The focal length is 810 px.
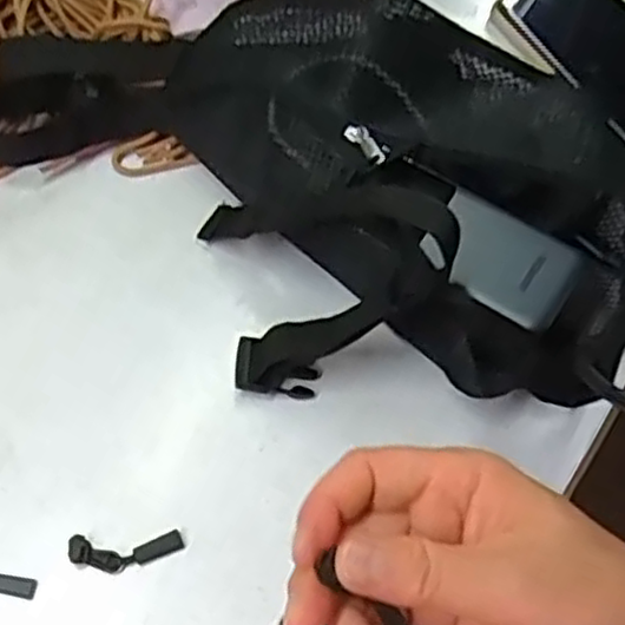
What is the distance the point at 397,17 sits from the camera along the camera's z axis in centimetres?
48.6

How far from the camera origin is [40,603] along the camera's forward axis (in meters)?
0.349

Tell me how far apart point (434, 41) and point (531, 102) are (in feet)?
0.208

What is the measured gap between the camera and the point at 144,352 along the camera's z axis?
42.6cm

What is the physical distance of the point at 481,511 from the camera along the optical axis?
0.273 m

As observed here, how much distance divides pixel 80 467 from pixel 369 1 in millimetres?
300

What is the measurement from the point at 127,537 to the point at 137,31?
11.52 inches

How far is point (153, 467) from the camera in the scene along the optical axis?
0.389 m

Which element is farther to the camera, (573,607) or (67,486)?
(67,486)

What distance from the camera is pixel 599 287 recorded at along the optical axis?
1.541ft

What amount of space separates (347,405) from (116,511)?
131 millimetres

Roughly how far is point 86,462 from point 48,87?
0.220 meters

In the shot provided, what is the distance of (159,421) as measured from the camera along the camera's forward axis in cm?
40.4

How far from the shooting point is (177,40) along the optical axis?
50.2 cm

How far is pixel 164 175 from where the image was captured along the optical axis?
484 millimetres

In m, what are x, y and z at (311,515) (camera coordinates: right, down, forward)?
(-0.001, 0.069, 0.265)

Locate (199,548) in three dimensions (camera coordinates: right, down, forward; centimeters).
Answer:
(-5.4, 11.4, 37.0)

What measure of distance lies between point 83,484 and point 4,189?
0.190m

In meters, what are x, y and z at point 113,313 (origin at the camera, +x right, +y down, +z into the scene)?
(-0.109, 0.002, 0.434)
